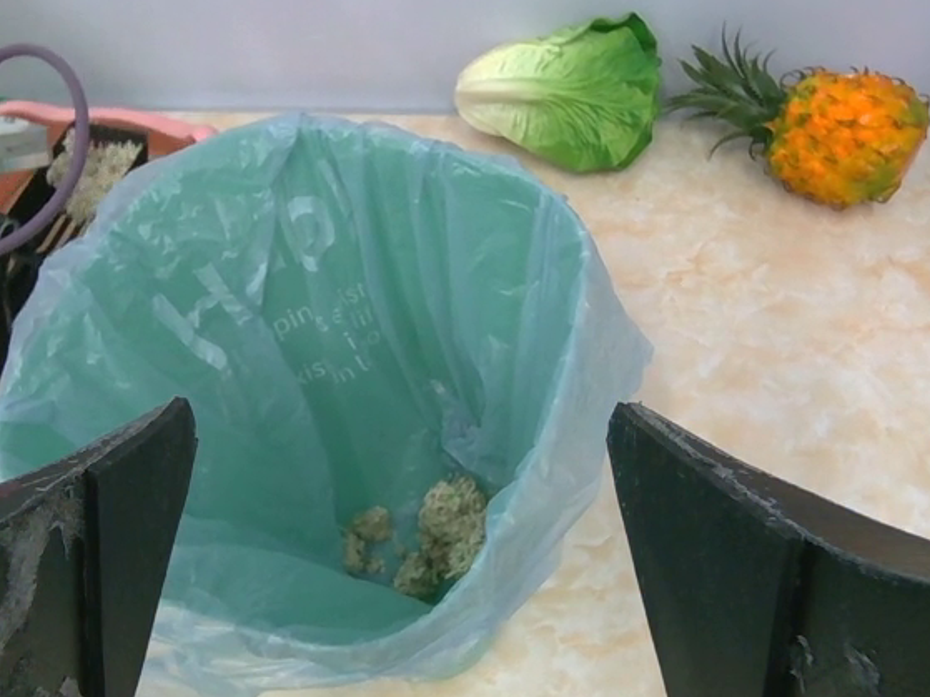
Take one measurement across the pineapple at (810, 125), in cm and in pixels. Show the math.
Real span ≈ 17.6 cm
Edge pixels: (696, 87), (912, 159)
Span in pixels = √((912 - 696)² + (159 - 87)²) = 228 px
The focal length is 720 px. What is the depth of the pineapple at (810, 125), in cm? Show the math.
Distance from the camera = focal length × real span / span in pixels = 720 × 17.6 / 228 = 55.6 cm
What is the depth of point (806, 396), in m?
0.507
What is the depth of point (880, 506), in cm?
46.1
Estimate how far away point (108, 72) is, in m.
0.763
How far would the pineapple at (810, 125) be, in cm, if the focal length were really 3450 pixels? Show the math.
Distance from the camera = focal length × real span / span in pixels = 3450 × 17.6 / 228 = 266.3 cm
